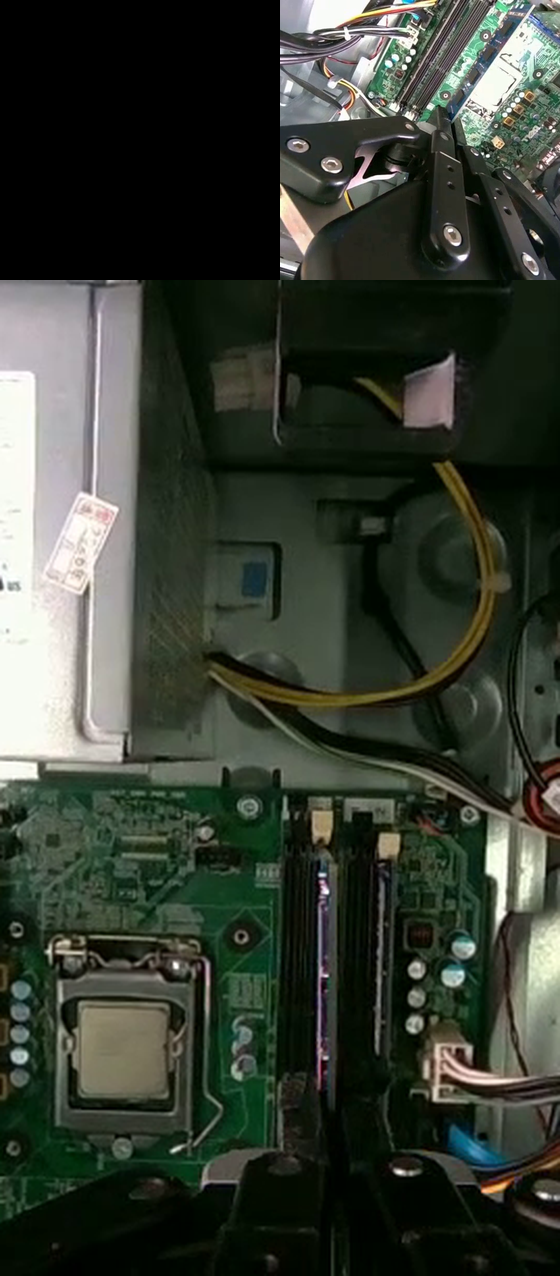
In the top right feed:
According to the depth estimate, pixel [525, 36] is 23.2 centimeters from the camera.
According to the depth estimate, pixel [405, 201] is 8.0 centimeters from the camera.
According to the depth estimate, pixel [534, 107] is 27.1 centimeters from the camera.
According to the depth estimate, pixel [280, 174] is 7.2 centimeters from the camera.
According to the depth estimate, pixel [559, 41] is 22.8 centimeters from the camera.
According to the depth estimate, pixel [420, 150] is 11.6 centimeters from the camera.
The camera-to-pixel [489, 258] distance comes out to 7.2 centimeters.
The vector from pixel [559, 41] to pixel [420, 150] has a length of 20.9 centimeters.
